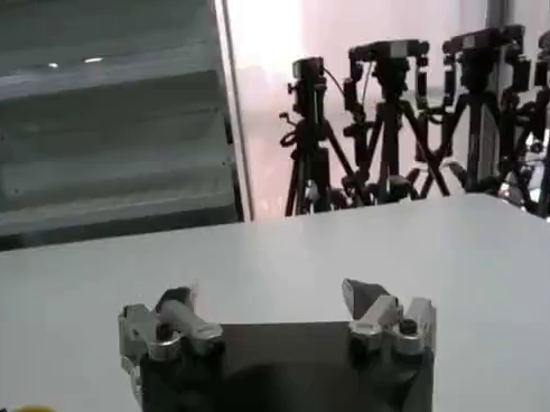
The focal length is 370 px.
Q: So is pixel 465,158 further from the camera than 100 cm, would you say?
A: Yes.
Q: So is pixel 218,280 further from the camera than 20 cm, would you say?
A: Yes.
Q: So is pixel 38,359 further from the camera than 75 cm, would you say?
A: No.
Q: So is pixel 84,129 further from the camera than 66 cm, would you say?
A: Yes.
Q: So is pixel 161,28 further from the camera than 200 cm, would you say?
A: No.
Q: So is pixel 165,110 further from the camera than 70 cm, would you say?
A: Yes.
